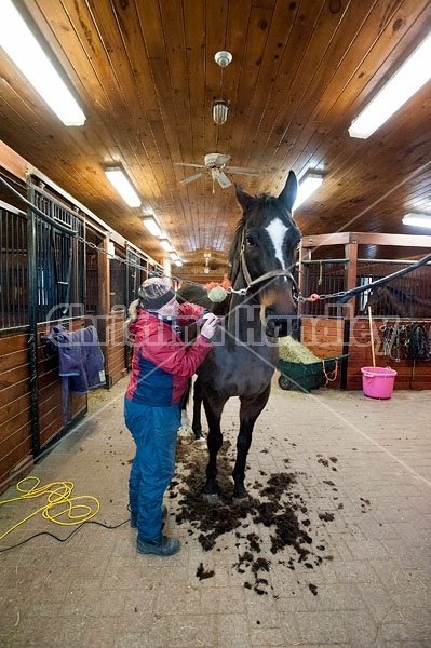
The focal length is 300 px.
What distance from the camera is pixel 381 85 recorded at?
8.07 feet

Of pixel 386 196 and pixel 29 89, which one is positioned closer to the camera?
pixel 29 89

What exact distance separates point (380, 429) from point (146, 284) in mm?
3081

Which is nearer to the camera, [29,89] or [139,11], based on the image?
[139,11]

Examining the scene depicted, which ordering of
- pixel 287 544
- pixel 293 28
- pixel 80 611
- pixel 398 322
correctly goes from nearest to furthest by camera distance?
pixel 80 611 → pixel 287 544 → pixel 293 28 → pixel 398 322

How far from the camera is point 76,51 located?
85.8 inches

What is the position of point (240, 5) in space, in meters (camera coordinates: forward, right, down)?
(1.84, 0.15, -1.96)

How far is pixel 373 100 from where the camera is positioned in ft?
8.46

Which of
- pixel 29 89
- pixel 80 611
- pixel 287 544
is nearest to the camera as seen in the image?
pixel 80 611

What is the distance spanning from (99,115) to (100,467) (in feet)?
10.6

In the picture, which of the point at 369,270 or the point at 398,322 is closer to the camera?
the point at 398,322

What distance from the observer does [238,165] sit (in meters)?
4.00

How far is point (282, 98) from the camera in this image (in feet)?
8.78

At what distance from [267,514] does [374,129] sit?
11.5ft

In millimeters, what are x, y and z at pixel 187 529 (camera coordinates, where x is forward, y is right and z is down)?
(1724, -163, 1191)

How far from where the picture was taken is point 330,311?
5090 millimetres

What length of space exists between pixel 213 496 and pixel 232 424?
1372mm

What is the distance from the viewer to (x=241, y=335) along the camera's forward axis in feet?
6.02

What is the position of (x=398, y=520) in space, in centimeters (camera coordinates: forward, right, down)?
(183, 112, 121)

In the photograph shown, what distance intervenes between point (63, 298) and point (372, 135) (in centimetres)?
364

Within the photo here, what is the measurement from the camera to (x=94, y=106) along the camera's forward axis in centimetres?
278

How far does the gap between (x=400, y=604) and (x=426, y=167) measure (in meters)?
4.64

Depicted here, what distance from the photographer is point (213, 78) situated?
2.44 m
